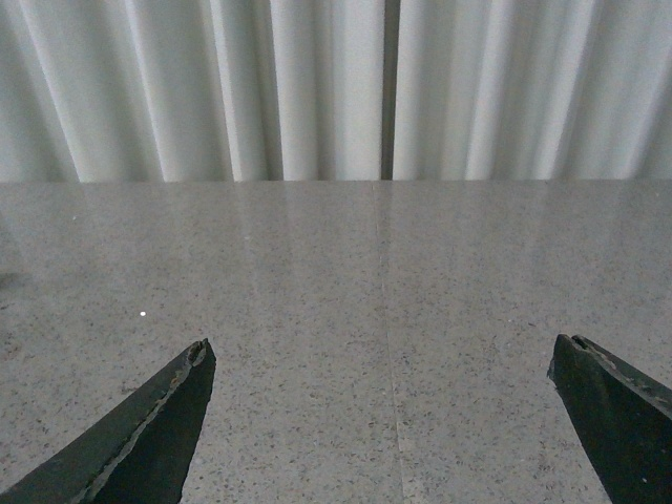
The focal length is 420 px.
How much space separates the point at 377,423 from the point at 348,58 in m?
0.508

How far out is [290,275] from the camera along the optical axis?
43.1 centimetres

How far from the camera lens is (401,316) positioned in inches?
14.58

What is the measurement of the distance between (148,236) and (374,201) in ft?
0.996

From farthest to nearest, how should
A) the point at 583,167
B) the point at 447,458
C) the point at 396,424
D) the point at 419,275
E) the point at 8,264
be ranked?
the point at 583,167
the point at 8,264
the point at 419,275
the point at 396,424
the point at 447,458

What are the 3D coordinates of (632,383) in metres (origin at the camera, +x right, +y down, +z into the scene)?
(0.056, 0.024, 0.078)

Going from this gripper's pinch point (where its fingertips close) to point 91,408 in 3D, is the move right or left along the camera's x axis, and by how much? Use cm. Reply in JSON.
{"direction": "left", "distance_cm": 17.7}

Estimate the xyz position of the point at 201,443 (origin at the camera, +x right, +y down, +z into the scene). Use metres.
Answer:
(-0.086, 0.118, 0.263)

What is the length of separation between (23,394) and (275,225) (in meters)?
0.312

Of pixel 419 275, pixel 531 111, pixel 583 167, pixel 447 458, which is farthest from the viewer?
pixel 583 167

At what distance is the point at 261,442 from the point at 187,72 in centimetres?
56.3

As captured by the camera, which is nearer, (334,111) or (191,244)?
(191,244)

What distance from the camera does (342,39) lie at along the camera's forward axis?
583 mm

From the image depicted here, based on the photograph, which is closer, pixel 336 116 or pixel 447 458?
pixel 447 458

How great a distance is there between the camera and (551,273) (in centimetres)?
43.0

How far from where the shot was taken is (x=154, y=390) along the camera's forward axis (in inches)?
3.09

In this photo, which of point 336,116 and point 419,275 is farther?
point 336,116

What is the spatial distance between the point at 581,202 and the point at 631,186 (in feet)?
0.405

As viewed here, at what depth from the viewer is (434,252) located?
469mm

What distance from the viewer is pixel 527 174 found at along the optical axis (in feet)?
2.255

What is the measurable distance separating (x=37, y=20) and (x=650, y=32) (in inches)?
32.98

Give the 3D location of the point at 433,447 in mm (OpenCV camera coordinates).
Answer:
(60, 119, 259)

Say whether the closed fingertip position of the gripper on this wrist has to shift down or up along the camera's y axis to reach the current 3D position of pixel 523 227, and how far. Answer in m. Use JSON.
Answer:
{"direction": "up", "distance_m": 0.060}

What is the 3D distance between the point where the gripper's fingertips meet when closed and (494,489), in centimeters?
19.2

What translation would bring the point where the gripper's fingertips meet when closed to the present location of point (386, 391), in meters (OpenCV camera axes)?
(0.028, 0.073, 0.197)

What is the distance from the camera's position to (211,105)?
0.666 meters

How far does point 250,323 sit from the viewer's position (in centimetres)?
36.4
